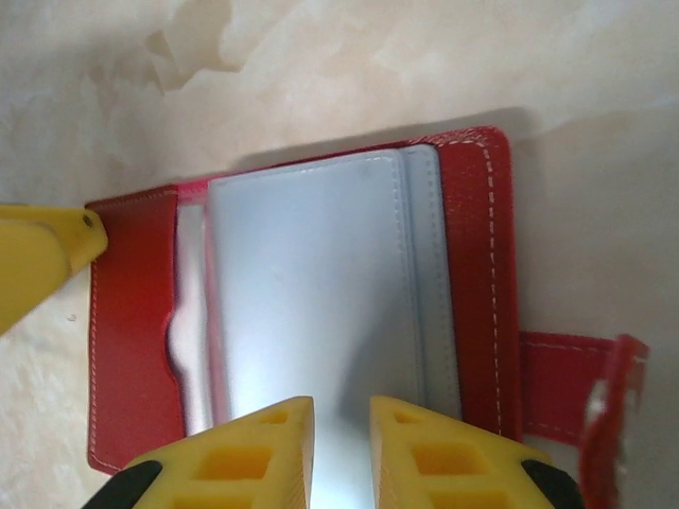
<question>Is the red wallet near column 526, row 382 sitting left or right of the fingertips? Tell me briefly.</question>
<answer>The red wallet near column 526, row 382 is positioned to the gripper's right.</answer>
